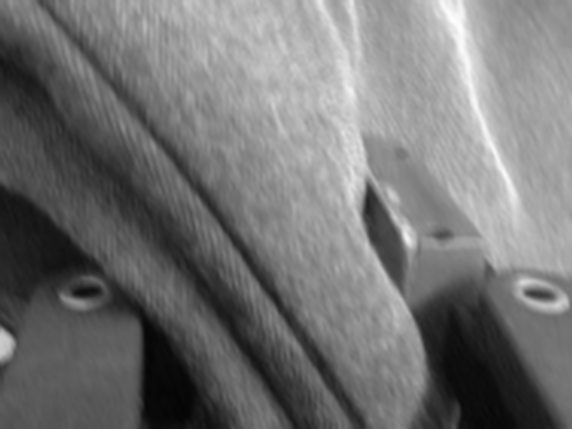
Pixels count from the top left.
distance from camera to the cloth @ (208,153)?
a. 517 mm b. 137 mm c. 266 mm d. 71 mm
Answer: d
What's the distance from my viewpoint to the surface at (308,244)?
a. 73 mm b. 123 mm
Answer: a
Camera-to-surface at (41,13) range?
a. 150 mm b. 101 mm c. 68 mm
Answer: c
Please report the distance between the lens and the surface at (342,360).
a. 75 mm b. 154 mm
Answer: a
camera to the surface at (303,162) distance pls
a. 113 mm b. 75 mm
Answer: b
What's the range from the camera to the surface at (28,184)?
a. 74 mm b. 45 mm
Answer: a
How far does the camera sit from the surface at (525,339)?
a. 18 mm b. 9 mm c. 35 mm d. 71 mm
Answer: d
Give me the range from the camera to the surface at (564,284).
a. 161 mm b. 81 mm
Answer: b
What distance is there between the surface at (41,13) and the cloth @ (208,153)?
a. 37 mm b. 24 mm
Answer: b
